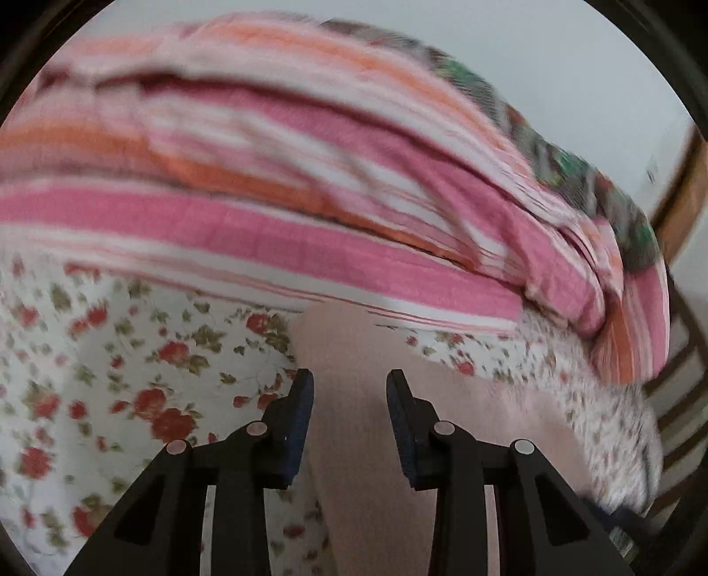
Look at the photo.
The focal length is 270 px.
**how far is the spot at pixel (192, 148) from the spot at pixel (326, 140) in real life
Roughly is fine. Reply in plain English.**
Roughly 5 in.

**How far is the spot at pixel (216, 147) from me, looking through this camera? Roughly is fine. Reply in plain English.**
I'd estimate 7 in.

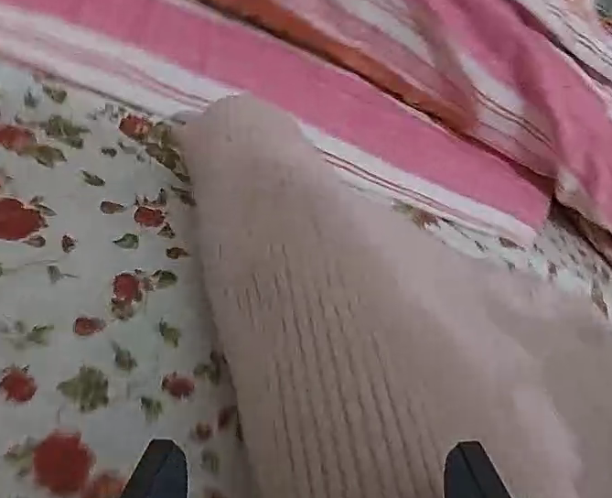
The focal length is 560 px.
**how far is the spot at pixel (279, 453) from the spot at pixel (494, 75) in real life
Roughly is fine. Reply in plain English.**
Roughly 13 in.

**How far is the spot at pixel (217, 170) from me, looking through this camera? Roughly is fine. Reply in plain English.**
I'd estimate 9 in.

